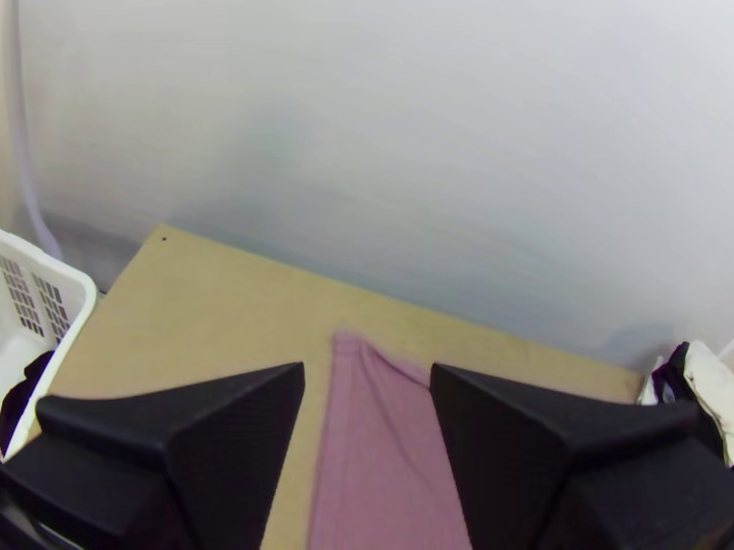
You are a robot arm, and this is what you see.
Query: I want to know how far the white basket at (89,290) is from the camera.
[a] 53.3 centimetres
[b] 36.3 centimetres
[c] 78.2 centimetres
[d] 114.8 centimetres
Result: b
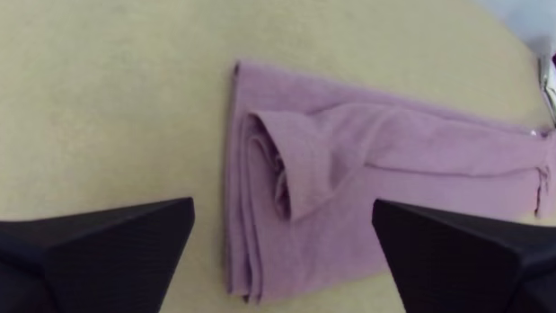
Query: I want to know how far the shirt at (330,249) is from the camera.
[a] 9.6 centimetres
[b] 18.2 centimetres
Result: b
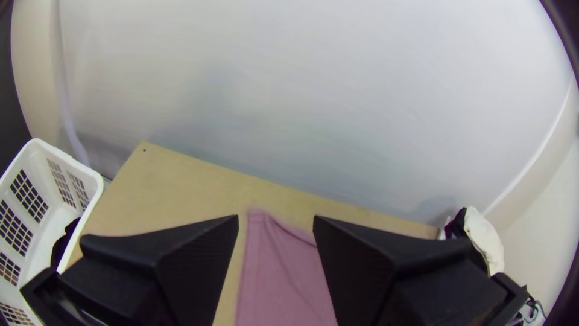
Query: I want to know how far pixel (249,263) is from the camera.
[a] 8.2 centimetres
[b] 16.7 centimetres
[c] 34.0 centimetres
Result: c
